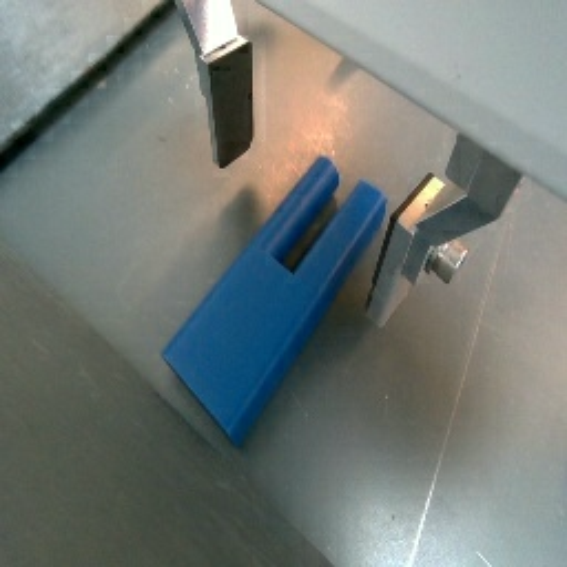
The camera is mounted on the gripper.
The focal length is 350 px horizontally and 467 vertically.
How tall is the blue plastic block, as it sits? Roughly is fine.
Approximately 16 millimeters

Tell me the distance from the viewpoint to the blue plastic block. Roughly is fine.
Approximately 127 millimeters

